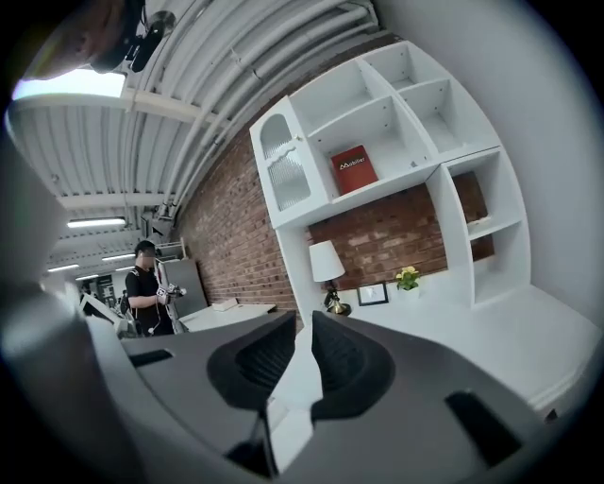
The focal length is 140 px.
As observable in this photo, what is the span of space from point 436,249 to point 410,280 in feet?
0.82

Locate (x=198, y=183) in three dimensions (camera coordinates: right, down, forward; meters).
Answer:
(-1.660, -0.904, 1.885)

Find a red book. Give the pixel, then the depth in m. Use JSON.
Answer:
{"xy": [355, 170], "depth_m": 0.616}

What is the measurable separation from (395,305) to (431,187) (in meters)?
0.55

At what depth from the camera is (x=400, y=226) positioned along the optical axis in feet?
2.15

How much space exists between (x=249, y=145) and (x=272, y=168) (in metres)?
0.89

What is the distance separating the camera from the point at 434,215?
560mm

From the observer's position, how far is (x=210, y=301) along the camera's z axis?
6.483ft

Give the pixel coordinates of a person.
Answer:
(145, 288)

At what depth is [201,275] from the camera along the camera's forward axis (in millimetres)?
2062

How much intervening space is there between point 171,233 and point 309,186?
436.0 cm

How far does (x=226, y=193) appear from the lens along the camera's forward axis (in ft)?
4.71

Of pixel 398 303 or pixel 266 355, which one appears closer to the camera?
pixel 266 355

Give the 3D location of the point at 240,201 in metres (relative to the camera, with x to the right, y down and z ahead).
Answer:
(-0.622, -0.385, 1.317)

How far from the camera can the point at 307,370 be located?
36.7 centimetres

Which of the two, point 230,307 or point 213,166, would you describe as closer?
point 230,307

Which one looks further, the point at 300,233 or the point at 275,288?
the point at 275,288

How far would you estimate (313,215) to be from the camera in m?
0.64

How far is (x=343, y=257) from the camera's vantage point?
2.740ft
